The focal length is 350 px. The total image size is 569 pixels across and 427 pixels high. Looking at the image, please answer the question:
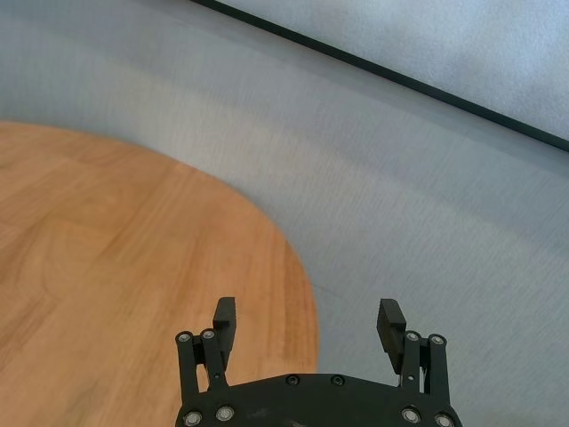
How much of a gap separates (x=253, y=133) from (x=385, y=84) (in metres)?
0.205

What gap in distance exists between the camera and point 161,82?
21.74 inches

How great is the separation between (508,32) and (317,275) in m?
0.431

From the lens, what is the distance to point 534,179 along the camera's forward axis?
0.467 m

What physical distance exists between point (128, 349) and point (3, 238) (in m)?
0.173

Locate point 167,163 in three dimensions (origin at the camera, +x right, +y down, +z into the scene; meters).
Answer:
(-0.193, -0.086, 0.578)

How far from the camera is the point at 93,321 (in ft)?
0.937

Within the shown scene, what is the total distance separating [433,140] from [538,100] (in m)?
0.123

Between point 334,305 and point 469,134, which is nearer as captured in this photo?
point 469,134

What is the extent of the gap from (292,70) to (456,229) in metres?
0.335

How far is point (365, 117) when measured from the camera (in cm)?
49.4

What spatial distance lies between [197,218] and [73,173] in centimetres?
17.4

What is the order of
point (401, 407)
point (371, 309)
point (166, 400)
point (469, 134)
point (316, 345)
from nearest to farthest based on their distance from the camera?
point (401, 407), point (166, 400), point (316, 345), point (469, 134), point (371, 309)

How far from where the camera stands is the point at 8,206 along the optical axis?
0.365 metres

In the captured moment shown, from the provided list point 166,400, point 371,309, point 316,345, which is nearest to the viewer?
point 166,400

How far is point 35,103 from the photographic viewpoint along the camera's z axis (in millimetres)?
629

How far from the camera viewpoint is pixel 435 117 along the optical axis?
0.470 metres

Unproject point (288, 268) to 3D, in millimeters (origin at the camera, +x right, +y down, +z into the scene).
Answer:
(5, 66, 438)

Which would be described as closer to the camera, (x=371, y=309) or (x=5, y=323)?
(x=5, y=323)

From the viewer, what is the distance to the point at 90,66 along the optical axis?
573 mm

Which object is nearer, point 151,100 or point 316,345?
point 316,345

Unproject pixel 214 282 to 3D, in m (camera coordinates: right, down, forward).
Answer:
(-0.074, 0.071, 0.373)

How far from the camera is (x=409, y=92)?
1.525 feet
